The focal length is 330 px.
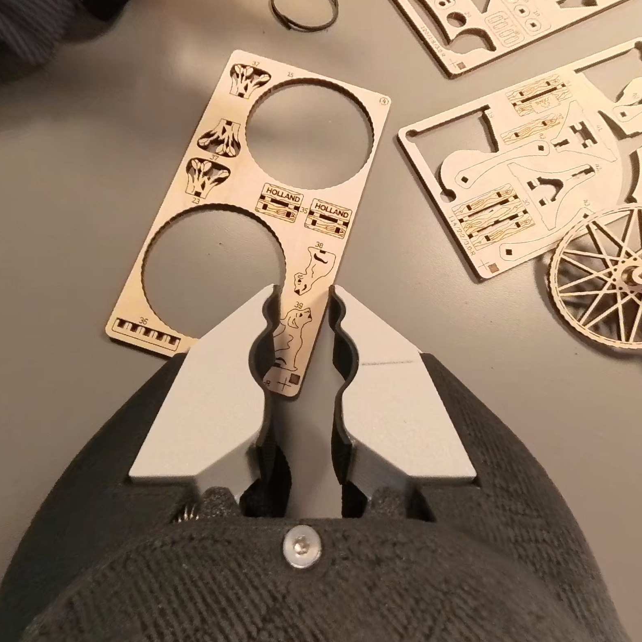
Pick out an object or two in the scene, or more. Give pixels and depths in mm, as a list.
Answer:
- two-hole sheet (210,198): 160 mm

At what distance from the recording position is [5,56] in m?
0.17

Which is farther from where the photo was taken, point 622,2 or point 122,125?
point 622,2

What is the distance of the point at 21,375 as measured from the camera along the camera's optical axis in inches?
5.42

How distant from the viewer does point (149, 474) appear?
0.06 metres

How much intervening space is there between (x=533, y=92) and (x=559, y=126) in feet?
0.08

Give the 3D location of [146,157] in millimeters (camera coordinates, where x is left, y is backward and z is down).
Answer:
(89, -162, -84)

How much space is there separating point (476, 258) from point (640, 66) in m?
0.16

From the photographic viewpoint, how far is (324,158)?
17.1 centimetres

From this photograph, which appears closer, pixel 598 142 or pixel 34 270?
pixel 34 270

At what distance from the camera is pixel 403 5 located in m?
0.19

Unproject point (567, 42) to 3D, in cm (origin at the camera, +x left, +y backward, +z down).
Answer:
(-14.4, -20.0, -16.4)

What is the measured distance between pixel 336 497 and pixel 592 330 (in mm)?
144

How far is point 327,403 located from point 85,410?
0.345ft

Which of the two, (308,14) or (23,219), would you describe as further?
(308,14)

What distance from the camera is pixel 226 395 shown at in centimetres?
8.1

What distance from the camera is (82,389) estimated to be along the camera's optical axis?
0.14m

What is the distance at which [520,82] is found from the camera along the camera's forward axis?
19.2 centimetres
